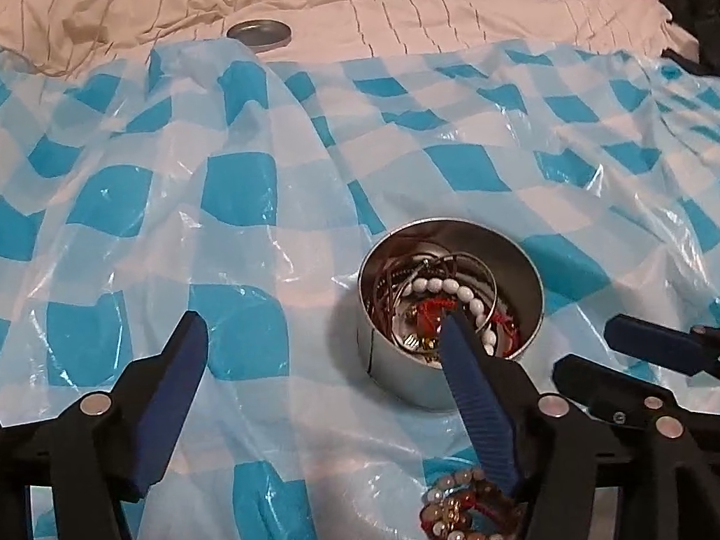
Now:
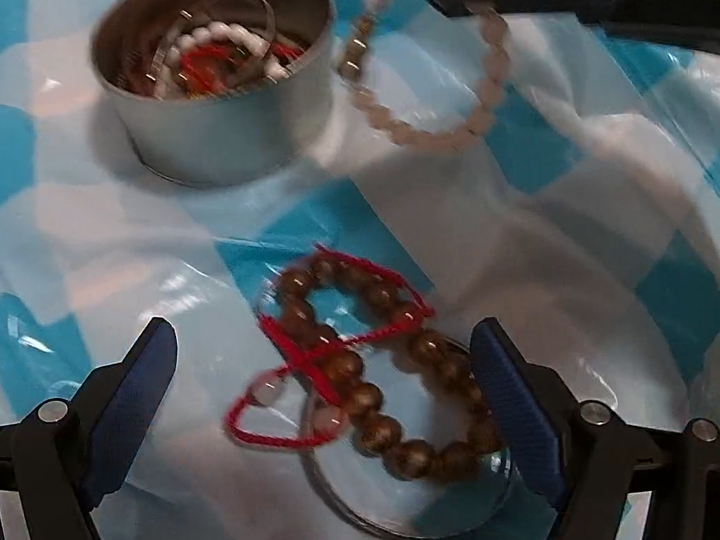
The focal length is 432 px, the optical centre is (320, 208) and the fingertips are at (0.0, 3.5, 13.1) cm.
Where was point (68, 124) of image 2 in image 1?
[309, 321]
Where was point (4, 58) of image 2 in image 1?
[251, 233]
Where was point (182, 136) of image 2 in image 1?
[419, 380]
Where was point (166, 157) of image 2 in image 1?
[393, 382]
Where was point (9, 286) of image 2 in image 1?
[257, 447]
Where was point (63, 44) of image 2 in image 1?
[306, 238]
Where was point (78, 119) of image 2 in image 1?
[318, 318]
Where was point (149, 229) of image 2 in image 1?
[376, 438]
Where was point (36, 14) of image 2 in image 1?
[282, 198]
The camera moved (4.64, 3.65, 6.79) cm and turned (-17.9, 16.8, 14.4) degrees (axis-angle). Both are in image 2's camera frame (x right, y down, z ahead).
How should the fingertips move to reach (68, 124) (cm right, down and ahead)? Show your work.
Same point in image 1: (309, 321)
Lens distortion: too large to triangulate
Estimated depth ≈ 17.2 cm
Right of the camera ≈ -11.6 cm
Down from the camera ≈ -3.9 cm
Offset = (right, down, depth) - fingertips = (-11.6, -3.9, 17.2) - (0.0, 3.5, 13.1) = (-11.6, -7.4, 4.1) cm
Between the fingers? no
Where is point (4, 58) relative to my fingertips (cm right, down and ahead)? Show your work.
Same point in image 1: (251, 233)
Lens distortion: too large to triangulate
Estimated depth ≈ 17.6 cm
Right of the camera ≈ -17.0 cm
Down from the camera ≈ -8.1 cm
Offset = (right, down, depth) - fingertips = (-17.0, -8.1, 17.6) - (0.0, 3.5, 13.1) = (-17.0, -11.6, 4.5) cm
Between the fingers? no
